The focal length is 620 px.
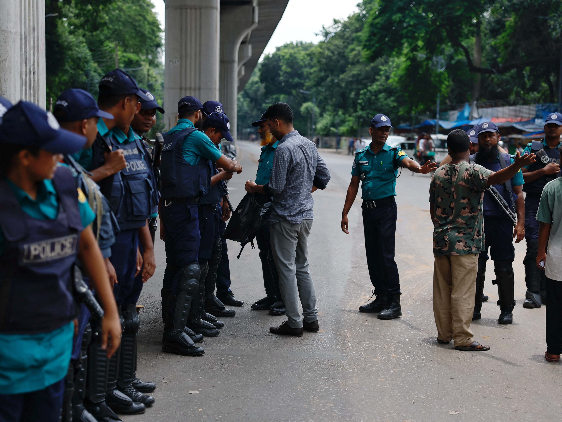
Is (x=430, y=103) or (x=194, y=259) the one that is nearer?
(x=194, y=259)

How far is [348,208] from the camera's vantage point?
6663mm

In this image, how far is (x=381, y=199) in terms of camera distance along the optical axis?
6322 mm

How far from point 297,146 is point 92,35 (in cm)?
5238

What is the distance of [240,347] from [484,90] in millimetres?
49630

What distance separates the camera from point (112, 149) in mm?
3665

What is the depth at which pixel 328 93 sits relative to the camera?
66674 mm

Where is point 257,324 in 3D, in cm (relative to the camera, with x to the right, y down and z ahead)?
(-22, 109, 599)

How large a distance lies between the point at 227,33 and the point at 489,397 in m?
25.2

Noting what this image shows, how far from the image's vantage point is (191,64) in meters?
18.3

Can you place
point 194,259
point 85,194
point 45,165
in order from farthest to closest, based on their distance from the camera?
point 194,259 → point 85,194 → point 45,165

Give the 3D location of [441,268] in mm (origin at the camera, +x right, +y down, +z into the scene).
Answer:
(1422, 509, 5493)

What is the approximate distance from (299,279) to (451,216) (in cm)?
147

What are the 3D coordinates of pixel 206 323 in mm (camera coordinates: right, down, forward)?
(-682, 1022, 5650)

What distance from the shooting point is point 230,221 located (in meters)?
6.00

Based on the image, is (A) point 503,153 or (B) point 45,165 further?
(A) point 503,153

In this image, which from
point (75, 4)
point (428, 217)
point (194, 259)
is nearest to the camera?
point (194, 259)

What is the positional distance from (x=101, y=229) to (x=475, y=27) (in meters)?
39.4

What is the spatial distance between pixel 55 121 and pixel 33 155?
0.15 meters

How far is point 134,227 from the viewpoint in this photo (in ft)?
12.4

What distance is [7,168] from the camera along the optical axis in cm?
223

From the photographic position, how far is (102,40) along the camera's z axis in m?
54.7

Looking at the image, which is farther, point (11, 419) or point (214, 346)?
point (214, 346)
